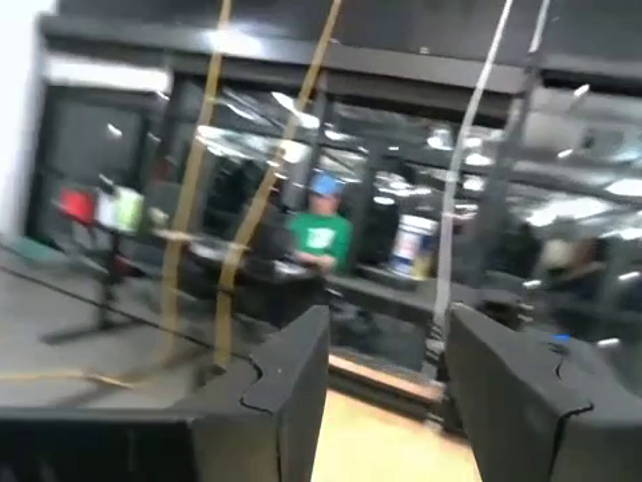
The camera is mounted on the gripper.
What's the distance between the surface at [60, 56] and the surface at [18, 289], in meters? 2.04
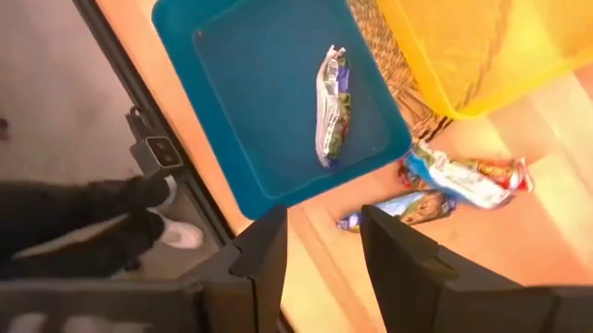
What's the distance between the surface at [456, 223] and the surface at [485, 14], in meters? 0.23
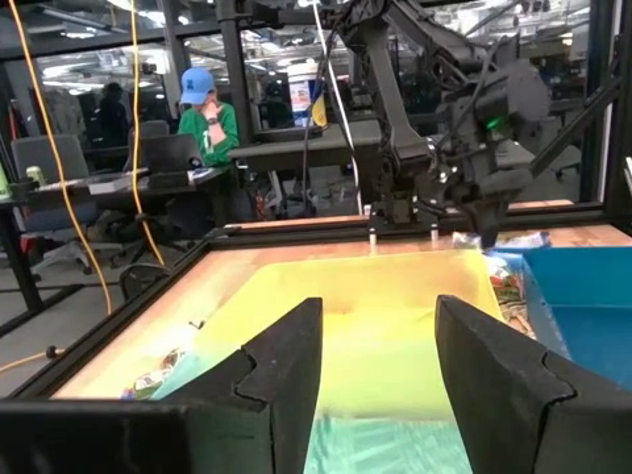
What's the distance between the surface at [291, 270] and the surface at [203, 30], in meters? 2.98
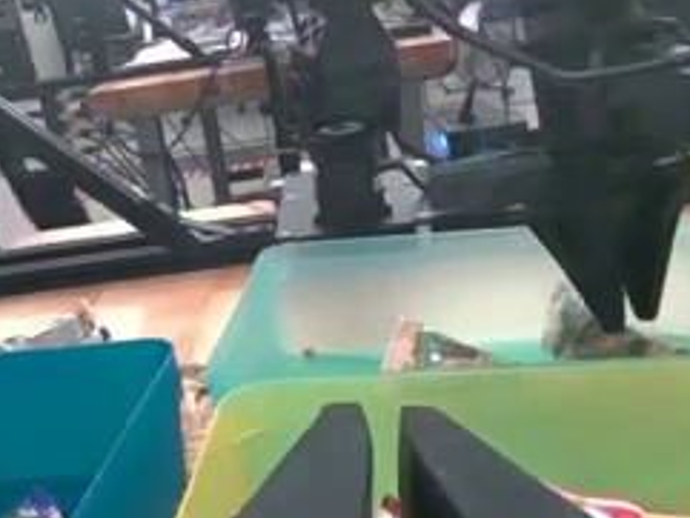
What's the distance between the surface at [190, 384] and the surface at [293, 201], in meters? 0.27
